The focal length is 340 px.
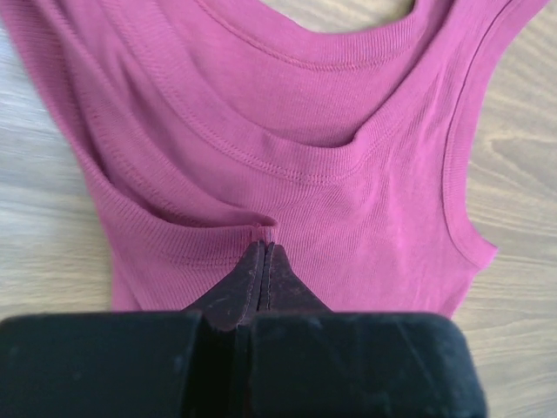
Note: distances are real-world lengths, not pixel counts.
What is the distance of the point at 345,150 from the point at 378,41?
6.0 cm

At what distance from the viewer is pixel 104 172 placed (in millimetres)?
148

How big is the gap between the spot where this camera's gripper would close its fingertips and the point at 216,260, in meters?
0.03

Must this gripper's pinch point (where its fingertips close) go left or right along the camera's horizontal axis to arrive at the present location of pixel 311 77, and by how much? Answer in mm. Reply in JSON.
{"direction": "right", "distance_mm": 22}

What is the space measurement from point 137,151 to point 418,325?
144mm

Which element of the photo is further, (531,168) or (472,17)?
(531,168)

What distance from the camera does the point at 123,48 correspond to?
5.44 inches

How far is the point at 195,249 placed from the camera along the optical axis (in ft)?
0.54

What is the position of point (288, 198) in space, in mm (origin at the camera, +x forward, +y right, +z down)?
(187, 4, -9)

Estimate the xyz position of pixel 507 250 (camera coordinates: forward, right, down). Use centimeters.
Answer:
(29.6, 19.9, 3.2)

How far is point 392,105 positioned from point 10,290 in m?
0.21

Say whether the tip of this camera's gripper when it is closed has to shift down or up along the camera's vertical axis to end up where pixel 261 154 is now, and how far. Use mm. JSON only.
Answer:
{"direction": "up", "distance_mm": 46}

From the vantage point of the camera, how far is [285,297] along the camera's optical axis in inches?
3.35

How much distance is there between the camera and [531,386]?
15.49 inches

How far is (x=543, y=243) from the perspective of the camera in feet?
1.04

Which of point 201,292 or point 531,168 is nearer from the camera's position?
point 201,292

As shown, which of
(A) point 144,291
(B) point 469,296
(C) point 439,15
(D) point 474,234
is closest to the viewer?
(A) point 144,291

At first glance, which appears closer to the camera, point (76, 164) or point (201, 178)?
point (76, 164)

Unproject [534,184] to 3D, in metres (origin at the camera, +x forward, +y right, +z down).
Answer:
(0.284, 0.214, -0.025)

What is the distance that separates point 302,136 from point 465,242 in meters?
0.16

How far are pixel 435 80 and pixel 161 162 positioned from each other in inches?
6.63

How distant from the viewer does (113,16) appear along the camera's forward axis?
0.435 feet

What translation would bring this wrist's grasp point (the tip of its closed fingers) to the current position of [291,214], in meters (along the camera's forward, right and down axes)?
(0.042, 0.012, -0.016)

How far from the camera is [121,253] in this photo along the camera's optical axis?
15.6 centimetres

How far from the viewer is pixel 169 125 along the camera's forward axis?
6.05 inches

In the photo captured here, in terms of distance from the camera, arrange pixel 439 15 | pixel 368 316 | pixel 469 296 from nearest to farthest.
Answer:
pixel 368 316
pixel 439 15
pixel 469 296

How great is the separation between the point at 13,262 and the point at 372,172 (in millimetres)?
188
